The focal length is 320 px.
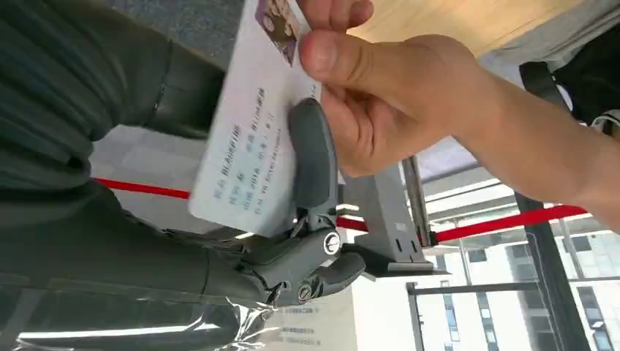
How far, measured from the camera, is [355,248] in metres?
1.252

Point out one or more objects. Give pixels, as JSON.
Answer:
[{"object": "pale card", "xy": [249, 140]}]
